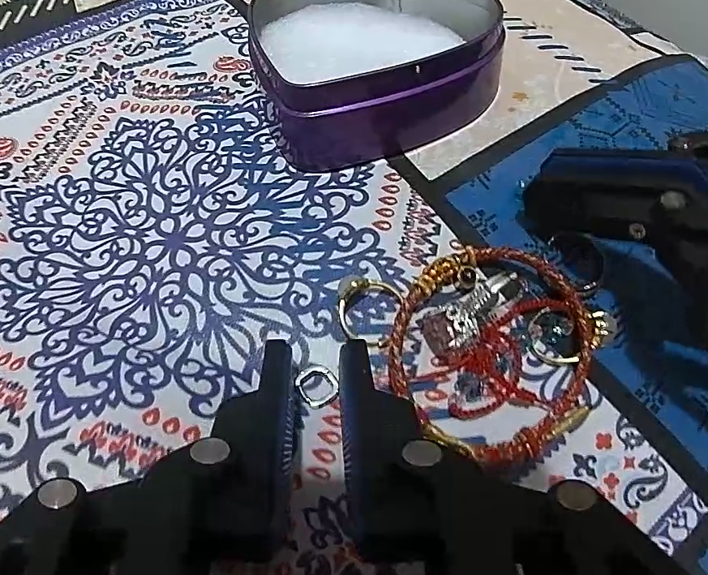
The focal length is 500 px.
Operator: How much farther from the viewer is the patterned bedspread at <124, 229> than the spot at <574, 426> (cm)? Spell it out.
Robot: Three centimetres
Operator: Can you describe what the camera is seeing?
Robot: Black gripper jaws reach toward a small silver ring-like piece lying on a patterned cloth. Beside it is a pile of jewelry with a braided reddish-orange bracelet, red cord and gold-coloured rings. An open purple tin with white material inside sits behind, and another dark mechanical gripper is at the right.
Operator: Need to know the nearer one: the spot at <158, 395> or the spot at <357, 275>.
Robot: The spot at <158, 395>
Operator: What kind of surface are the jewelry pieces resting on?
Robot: They are on a patterned fabric with blue, red and white designs.
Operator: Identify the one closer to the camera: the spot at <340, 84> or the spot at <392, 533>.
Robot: The spot at <392, 533>
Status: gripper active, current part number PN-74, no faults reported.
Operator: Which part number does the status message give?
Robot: The status message gives part number PN-74.
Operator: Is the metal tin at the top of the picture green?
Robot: No, it's purple.
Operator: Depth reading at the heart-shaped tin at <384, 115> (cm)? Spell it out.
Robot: Fifteen centimetres
